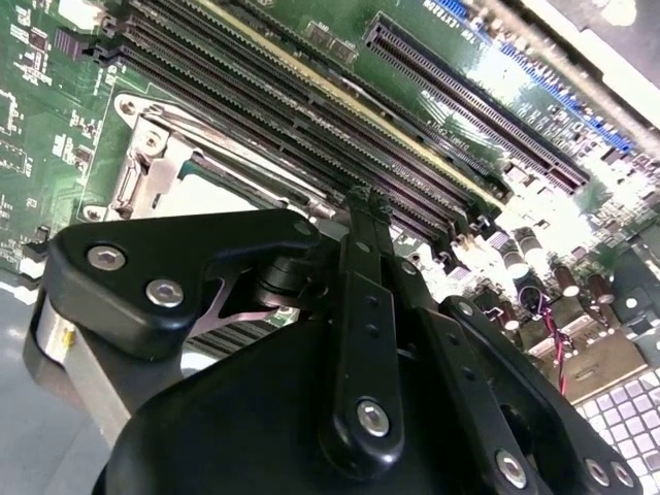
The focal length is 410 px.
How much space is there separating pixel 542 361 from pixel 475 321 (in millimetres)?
100

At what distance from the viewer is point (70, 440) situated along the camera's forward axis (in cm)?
17.2

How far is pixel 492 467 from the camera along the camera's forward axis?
62mm

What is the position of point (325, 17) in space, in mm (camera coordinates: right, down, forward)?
(-1, -69, 123)

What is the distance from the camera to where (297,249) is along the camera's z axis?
4.21 inches

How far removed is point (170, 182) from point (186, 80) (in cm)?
3.8

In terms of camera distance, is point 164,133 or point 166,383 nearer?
point 166,383

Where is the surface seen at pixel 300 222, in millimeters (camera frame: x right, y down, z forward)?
(-8, -7, 118)

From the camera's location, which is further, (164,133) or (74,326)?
(164,133)

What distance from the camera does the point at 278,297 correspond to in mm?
111

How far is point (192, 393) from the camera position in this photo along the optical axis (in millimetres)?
61

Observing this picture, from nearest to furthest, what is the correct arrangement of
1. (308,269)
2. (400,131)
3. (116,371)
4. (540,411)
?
(116,371) < (540,411) < (308,269) < (400,131)

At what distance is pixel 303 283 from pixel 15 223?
154 millimetres

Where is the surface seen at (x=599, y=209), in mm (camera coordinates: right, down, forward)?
(104, -14, 155)

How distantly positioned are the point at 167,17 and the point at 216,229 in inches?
2.93

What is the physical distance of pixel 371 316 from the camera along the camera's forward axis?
87 millimetres

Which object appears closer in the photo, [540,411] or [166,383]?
[166,383]

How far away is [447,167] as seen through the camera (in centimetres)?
14.8

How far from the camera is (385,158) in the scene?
0.482 ft

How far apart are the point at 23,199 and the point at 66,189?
23mm

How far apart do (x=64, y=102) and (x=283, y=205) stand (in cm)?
8.7

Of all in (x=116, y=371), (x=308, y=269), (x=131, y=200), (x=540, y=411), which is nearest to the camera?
(x=116, y=371)

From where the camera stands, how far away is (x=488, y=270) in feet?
0.582
